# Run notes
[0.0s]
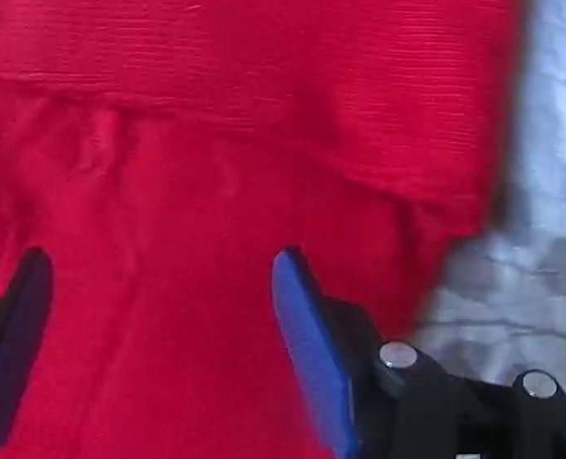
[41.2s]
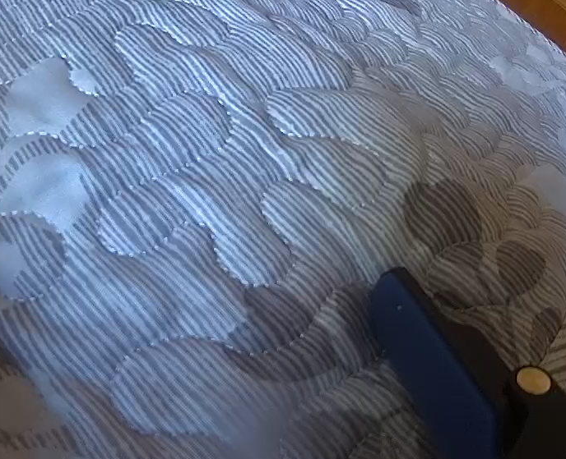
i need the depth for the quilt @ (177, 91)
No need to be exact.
13 centimeters from the camera.
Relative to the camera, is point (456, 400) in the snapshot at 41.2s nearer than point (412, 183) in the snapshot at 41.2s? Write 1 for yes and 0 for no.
1
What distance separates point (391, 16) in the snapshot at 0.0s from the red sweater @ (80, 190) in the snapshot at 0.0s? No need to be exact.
I get 13 centimeters.
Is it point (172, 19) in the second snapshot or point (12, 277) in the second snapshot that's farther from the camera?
The more distant is point (172, 19) in the second snapshot.
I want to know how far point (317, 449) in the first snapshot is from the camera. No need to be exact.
I'd estimate 15 centimeters.
